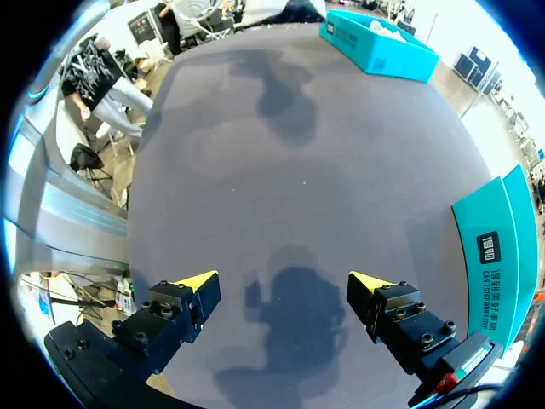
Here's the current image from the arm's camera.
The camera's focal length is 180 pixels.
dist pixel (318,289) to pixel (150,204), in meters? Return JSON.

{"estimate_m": 0.331}

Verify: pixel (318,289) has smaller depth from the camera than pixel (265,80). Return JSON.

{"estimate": true}

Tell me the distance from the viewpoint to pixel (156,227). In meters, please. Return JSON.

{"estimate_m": 0.261}

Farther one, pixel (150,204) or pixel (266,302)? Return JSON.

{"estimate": "pixel (150,204)"}

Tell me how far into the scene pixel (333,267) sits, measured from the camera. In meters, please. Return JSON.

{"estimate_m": 0.231}

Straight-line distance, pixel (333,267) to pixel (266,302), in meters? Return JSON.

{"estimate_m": 0.104}

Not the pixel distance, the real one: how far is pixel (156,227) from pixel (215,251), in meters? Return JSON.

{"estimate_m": 0.134}

